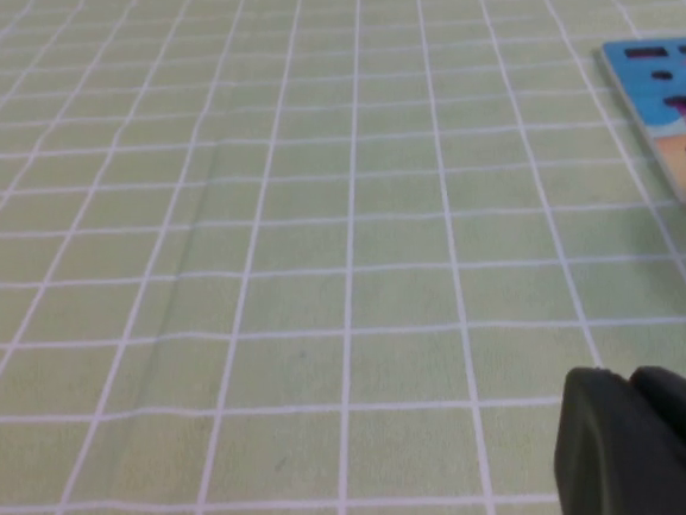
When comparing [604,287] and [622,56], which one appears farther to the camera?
[622,56]

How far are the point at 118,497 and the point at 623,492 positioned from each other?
216mm

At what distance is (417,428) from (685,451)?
183mm

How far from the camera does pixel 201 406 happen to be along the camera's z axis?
28.1cm

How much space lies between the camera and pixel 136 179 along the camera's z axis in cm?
41.9

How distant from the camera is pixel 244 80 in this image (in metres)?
0.51

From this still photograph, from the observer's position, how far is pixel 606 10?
21.59 inches

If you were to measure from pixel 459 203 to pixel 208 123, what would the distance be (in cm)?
18.2

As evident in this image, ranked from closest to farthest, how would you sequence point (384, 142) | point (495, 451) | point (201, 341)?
1. point (495, 451)
2. point (201, 341)
3. point (384, 142)

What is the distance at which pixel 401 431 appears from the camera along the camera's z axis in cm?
26.3

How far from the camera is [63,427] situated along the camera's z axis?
0.918ft

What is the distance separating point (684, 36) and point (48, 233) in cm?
43.0

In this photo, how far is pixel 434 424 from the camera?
0.867 feet

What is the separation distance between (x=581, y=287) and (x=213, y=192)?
201mm

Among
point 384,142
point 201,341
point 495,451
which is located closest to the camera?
point 495,451

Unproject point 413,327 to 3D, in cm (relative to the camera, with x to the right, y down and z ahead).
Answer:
(3.0, 3.0, 30.4)

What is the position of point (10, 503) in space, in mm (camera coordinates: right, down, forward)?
(-116, 86, 255)

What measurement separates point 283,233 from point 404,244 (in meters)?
0.06

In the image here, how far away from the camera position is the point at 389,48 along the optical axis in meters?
0.53

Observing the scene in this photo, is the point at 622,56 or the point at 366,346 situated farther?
the point at 622,56

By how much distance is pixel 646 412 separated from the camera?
0.10 meters

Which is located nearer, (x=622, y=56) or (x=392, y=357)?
(x=392, y=357)

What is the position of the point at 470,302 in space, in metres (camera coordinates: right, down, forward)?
(0.055, 0.020, 0.313)
